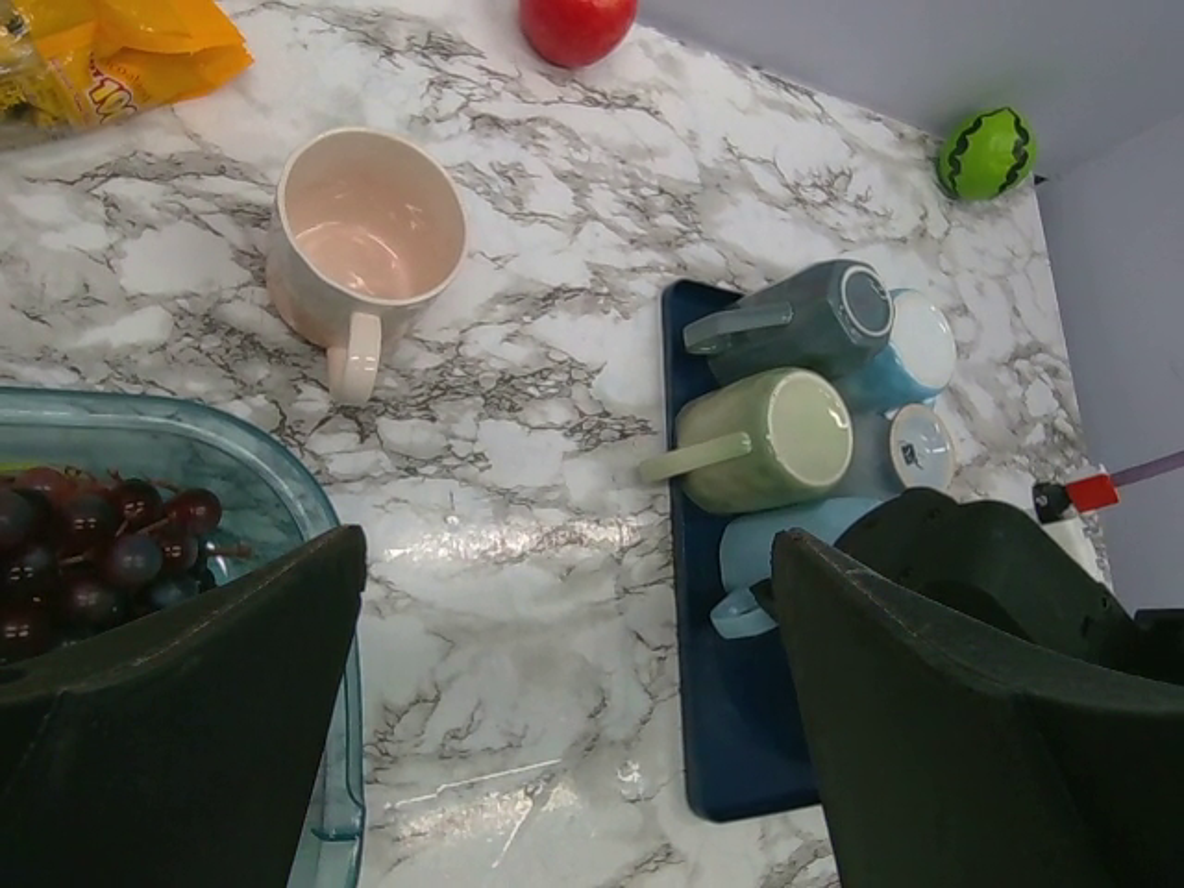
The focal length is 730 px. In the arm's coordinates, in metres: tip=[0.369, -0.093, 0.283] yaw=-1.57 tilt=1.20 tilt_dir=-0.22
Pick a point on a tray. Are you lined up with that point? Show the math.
Tray: pixel (750, 768)
Spot straight below the gripper: (333, 610)
Gap right in the image ≈ 0.271 m
Gap up in the image ≈ -0.096 m
Image right, in the arm's axes = (cos(yaw), sin(yaw)) = (cos(-1.57), sin(-1.57)) = (0.001, -1.000)
Image up, in the arm's axes = (-sin(yaw), cos(yaw)) = (1.000, 0.001)
Move = gap right * image right + gap up * image up = 0.271 * (0.001, -1.000) + (-0.096) * (1.000, 0.001) = (-0.096, -0.271) m
New position = tip + move = (0.369, -0.093) + (-0.096, -0.271) = (0.273, -0.364) m
Length of the move = sqrt((-0.096)^2 + (-0.271)^2) = 0.288 m
Lined up (within 0.02 m)? 0.288 >= 0.02, so no
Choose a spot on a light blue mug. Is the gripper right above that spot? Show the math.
Light blue mug: pixel (911, 370)
Spot straight below the gripper: (333, 610)
Gap right in the image ≈ 0.351 m
Gap up in the image ≈ 0.165 m
Image right, in the arm's axes = (cos(yaw), sin(yaw)) = (cos(-1.57), sin(-1.57)) = (0.001, -1.000)
Image up, in the arm's axes = (-sin(yaw), cos(yaw)) = (1.000, 0.001)
Move = gap right * image right + gap up * image up = 0.351 * (0.001, -1.000) + 0.165 * (1.000, 0.001) = (0.165, -0.351) m
New position = tip + move = (0.369, -0.093) + (0.165, -0.351) = (0.534, -0.444) m
Length of the move = sqrt(0.165^2 + (-0.351)^2) = 0.388 m
Lined up (within 0.02 m)? 0.388 >= 0.02, so no
